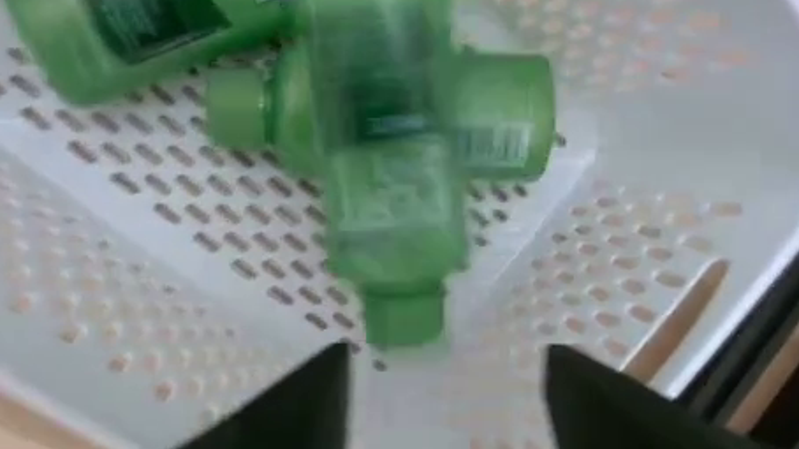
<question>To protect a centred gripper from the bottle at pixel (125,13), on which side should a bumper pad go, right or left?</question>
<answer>Left.</answer>
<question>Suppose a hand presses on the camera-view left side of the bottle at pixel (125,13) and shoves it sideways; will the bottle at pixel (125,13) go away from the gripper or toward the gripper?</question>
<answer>Toward the gripper.</answer>
